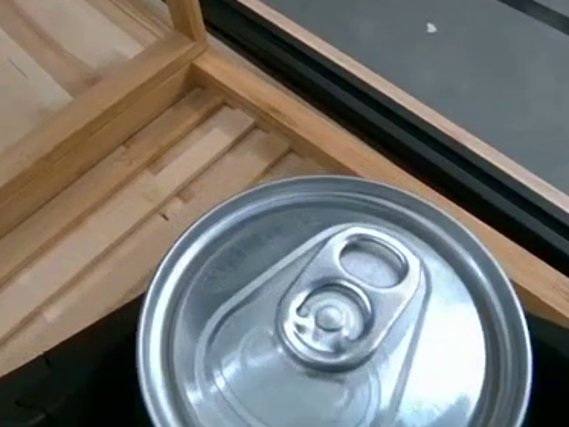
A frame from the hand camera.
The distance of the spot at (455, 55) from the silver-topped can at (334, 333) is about 151.8 cm.
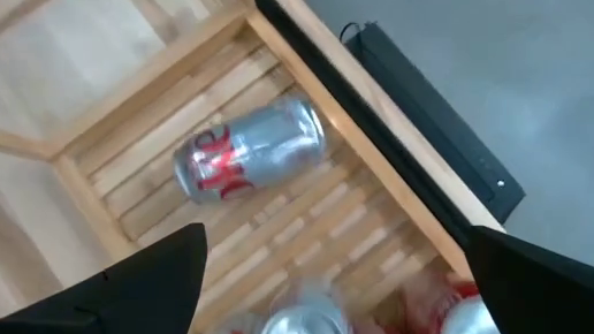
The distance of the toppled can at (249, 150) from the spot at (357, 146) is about 10.3 cm.
